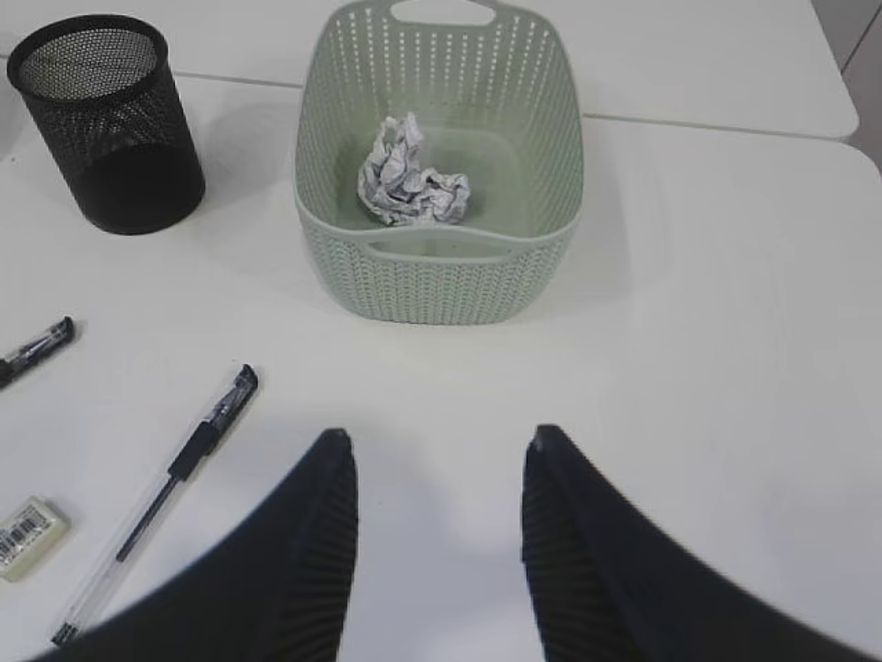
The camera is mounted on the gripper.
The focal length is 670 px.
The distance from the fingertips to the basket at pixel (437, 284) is 0.232 m.
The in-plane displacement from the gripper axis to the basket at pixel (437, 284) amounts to 0.004 m to the right and 0.062 m down.
